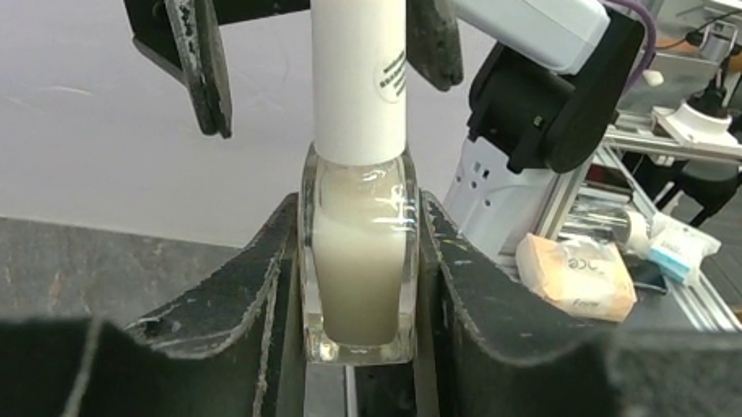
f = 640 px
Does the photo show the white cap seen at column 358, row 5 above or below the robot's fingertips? above
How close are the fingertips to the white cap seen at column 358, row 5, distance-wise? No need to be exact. 0.07 m
